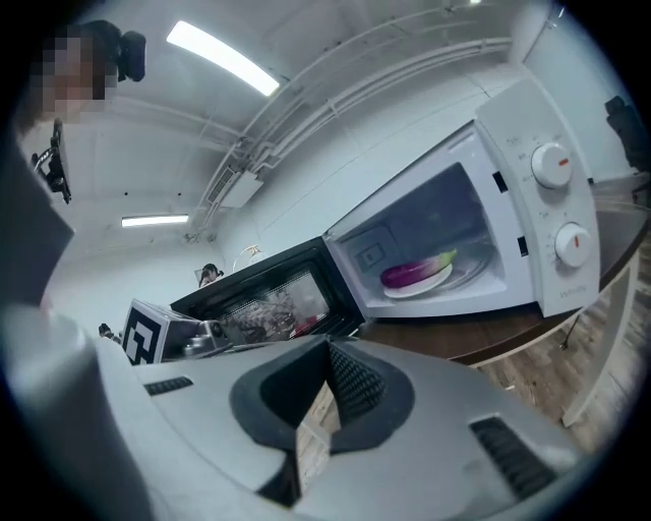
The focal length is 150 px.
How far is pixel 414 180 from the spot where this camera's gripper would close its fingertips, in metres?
0.212

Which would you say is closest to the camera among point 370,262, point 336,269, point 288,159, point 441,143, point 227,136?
point 441,143

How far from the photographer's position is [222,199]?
2.567m

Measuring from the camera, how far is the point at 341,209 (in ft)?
7.811

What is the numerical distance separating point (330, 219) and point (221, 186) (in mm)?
2046

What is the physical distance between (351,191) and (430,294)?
2292 millimetres

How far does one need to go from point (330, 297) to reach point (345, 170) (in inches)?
94.00

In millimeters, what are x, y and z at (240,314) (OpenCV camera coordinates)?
(-163, 111, 260)

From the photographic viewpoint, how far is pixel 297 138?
2.035 metres

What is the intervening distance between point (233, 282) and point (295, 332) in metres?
0.158

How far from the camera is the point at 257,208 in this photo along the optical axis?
308.4 cm

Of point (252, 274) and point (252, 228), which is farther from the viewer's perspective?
point (252, 228)

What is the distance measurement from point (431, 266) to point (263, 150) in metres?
2.921

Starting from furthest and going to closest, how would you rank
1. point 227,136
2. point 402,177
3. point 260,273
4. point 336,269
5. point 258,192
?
point 258,192 → point 227,136 → point 336,269 → point 260,273 → point 402,177

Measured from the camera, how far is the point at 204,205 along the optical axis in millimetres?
2636

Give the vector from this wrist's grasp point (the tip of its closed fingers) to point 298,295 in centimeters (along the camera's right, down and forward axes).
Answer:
(-5.2, 2.9, 21.2)

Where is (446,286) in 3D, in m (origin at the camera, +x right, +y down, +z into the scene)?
(0.208, 0.051, 0.225)

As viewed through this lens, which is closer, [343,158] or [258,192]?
[343,158]

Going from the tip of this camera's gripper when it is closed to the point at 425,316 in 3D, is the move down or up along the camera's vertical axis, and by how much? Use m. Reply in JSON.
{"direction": "down", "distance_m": 0.055}

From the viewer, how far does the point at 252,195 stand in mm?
3089

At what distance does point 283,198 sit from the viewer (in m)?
2.782

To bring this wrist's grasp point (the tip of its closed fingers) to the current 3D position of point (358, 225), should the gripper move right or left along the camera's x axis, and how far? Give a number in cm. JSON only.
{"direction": "right", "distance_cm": 6.7}

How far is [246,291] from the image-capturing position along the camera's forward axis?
270mm

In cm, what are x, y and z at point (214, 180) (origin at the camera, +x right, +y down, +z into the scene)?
(-198.9, -135.5, 220.1)

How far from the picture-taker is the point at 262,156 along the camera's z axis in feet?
7.107

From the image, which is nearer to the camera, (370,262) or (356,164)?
(370,262)

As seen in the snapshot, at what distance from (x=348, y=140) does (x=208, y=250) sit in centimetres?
423.7
